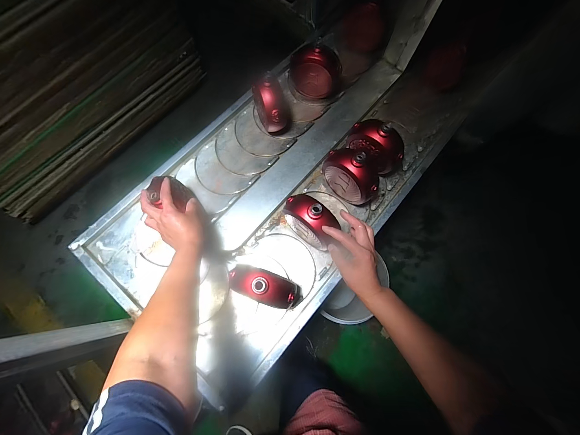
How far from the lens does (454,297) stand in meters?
1.22

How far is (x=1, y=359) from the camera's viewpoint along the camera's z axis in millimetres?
289

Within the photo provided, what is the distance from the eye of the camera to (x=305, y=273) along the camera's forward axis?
0.60 metres

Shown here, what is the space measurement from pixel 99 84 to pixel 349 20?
3.650 ft

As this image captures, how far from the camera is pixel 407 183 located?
2.168 ft

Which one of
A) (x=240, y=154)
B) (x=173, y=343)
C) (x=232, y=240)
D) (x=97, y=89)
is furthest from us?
(x=97, y=89)

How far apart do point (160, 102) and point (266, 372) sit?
4.698ft

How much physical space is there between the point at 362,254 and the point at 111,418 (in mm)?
364

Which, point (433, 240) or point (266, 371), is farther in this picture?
point (433, 240)

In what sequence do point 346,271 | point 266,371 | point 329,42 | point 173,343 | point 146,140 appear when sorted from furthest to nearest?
point 146,140 → point 329,42 → point 266,371 → point 346,271 → point 173,343

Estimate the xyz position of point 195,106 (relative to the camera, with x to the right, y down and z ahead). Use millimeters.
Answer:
(-565, -667, 1479)

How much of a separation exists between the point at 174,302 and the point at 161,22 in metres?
1.34

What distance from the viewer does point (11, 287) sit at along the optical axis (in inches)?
48.25

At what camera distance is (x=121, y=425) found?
0.21 meters

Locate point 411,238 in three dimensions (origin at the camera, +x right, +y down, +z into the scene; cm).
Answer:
(64.7, 10.9, 130.9)

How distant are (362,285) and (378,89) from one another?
0.60 metres

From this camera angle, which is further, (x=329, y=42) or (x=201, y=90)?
(x=201, y=90)

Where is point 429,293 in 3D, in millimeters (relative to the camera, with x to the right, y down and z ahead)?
(709, 383, 1250)

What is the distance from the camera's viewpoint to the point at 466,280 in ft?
4.04

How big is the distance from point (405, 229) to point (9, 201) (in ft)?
6.18

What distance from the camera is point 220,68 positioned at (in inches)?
54.54

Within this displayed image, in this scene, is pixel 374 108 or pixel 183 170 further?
pixel 374 108

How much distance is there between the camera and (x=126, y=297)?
0.57 metres
